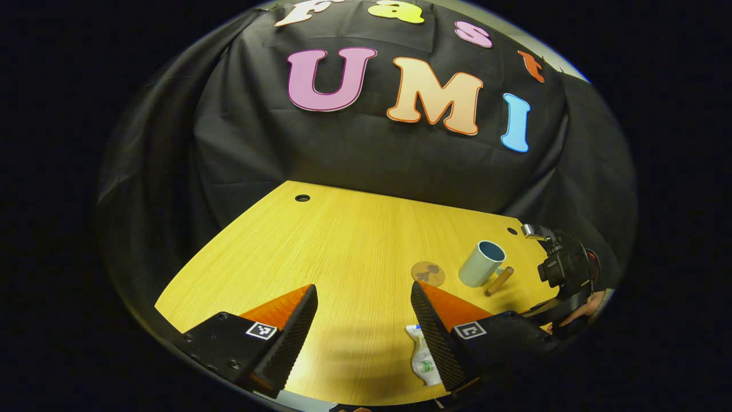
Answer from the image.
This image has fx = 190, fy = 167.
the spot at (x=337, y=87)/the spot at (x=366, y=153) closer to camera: The spot at (x=337, y=87)
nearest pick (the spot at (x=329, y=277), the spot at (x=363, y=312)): The spot at (x=363, y=312)
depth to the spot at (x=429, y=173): 58.7 cm
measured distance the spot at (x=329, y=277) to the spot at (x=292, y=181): 50.8 cm
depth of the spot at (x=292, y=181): 68.4 cm
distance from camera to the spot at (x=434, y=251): 42.8 cm
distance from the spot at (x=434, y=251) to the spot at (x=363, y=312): 25.3 cm
